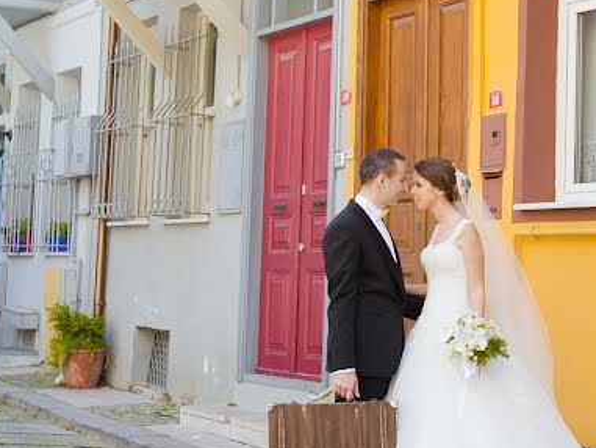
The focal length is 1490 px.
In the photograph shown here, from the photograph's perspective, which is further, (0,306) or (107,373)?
(0,306)

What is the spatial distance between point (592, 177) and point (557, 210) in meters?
0.34

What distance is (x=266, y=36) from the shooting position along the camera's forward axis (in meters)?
12.3

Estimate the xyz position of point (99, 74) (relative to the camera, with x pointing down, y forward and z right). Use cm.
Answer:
(-154, 1523, -204)

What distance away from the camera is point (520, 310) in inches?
278

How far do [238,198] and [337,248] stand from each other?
5.19 m

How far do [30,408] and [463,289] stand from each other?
21.1 ft

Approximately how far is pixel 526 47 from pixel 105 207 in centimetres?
684

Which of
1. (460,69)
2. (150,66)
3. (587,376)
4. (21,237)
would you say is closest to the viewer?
(587,376)

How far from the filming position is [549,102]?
8.69 meters

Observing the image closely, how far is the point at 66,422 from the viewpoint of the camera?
11759 mm

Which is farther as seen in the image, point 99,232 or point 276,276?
point 99,232

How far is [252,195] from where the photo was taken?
39.9ft

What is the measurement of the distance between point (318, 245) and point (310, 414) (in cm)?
474

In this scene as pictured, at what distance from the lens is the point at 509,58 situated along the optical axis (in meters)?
8.83

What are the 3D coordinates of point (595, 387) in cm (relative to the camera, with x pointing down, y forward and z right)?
(86, 792, 157)

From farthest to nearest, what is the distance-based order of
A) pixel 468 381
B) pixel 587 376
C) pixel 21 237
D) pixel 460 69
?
pixel 21 237 > pixel 460 69 > pixel 587 376 > pixel 468 381

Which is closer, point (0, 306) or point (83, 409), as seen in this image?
point (83, 409)

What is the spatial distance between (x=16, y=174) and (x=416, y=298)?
34.6 feet

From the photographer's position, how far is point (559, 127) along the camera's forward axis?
8668 mm

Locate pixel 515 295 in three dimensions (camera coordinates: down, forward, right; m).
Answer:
(0.34, 7.06, 1.03)

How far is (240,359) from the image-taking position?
1208 cm

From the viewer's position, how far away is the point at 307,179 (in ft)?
38.3
